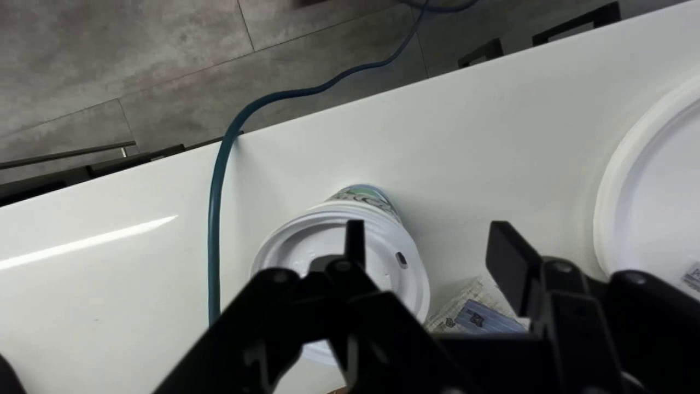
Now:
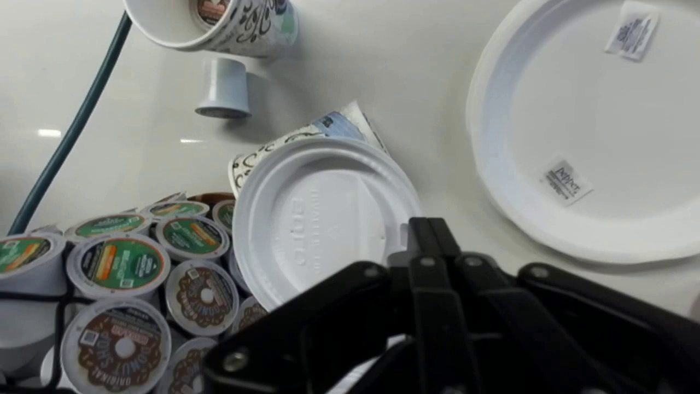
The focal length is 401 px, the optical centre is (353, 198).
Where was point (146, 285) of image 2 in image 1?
out of view
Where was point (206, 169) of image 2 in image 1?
[319, 366]
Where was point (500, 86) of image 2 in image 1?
[619, 220]
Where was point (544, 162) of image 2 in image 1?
[678, 267]
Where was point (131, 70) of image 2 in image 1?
[199, 294]
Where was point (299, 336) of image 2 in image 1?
on the gripper
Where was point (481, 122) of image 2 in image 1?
[613, 260]
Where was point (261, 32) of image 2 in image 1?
hidden
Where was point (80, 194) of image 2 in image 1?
out of view
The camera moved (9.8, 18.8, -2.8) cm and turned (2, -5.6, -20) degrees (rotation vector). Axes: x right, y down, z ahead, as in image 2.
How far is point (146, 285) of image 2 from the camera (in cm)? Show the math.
Match in image 1: out of view, so can't triangulate
Estimated depth ≈ 22.9 cm
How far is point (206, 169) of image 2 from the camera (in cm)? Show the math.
Match in image 1: (319, 366)
Lens distortion: small
Without the rotation = (319, 366) rotated by (-2, 5.6, 20) degrees = (299, 365)
Shift in y = 365 − 169 = 196 px
Pixels from centre = 365 − 198 = 167 px
Depth = (focal length × move down − pixels from centre × move ahead) ÷ shift = (401 × 18.8 − 167 × (-2.8)) ÷ 196 = (7538.8 − (-467.6)) ÷ 196 = 8006.4 ÷ 196 = 40.8 cm
